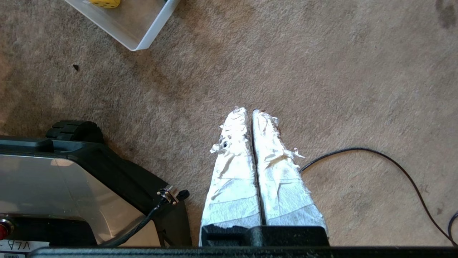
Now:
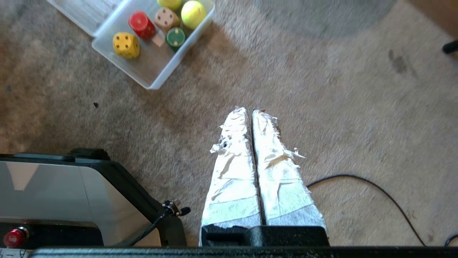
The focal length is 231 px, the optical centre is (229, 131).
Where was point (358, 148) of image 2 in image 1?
[378, 120]
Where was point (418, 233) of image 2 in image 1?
[427, 206]
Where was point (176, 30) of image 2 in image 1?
out of view
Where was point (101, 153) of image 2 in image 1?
[88, 127]
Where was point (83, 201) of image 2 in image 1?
[66, 195]
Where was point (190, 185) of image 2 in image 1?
[190, 157]
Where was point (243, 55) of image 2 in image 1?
[250, 4]
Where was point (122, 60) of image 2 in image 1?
[99, 11]
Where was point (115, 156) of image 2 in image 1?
[105, 126]
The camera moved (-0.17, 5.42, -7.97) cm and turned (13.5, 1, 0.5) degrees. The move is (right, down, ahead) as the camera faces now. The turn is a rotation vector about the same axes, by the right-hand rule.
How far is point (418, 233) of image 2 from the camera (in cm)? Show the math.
Same point in image 1: (427, 206)
Lens distortion: small
Corrected for the turn = (427, 206) rotated by (-13.5, -1, -0.5) degrees = (443, 269)
Parallax in y = 269 - 233 = 36 px
Pixels from centre = 269 - 131 = 138 px
Depth = (focal length * move down - pixels from centre * move ahead) / parallax = (231 * 5.42 - 138 * (-7.97)) / 36 = (1252.02 - (-1099.86)) / 36 = 2351.88 / 36 = 65.3 cm
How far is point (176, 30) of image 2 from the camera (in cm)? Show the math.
Same point in image 1: out of view, so can't triangulate
Estimated depth ≈ 58.4 cm
